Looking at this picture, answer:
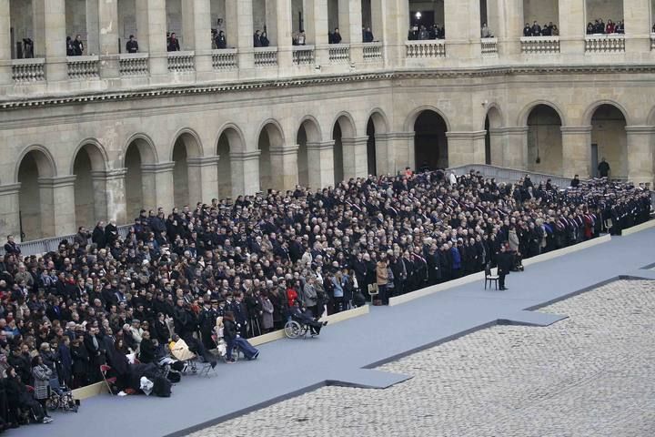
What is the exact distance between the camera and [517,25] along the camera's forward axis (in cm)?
7506

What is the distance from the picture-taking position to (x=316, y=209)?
57.7 m

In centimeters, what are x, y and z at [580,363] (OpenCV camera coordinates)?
(632, 362, 4131)

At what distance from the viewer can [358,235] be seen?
54.2m

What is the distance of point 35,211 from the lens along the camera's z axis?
5781 centimetres

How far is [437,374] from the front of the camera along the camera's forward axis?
40594mm

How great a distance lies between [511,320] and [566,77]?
29374 mm

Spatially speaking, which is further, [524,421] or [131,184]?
[131,184]

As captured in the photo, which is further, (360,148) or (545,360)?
(360,148)

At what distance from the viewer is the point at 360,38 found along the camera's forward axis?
71562 mm

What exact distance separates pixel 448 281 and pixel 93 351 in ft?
55.1

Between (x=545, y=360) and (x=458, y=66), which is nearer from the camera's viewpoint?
(x=545, y=360)

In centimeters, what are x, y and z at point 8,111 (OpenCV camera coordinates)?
(-1007, -337, 5225)

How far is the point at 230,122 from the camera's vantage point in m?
63.5

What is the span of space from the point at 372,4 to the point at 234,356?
34.6m

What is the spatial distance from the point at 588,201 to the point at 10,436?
33.7m

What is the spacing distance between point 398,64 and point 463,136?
169 inches

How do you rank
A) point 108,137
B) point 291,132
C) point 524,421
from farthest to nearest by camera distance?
point 291,132 → point 108,137 → point 524,421

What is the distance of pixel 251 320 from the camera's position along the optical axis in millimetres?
43875

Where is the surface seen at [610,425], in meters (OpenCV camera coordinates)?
(6.06, 4.43, 35.41)

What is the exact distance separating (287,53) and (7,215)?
17.6m

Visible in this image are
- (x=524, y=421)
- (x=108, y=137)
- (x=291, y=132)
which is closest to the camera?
(x=524, y=421)

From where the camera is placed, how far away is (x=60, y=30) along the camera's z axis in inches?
2167
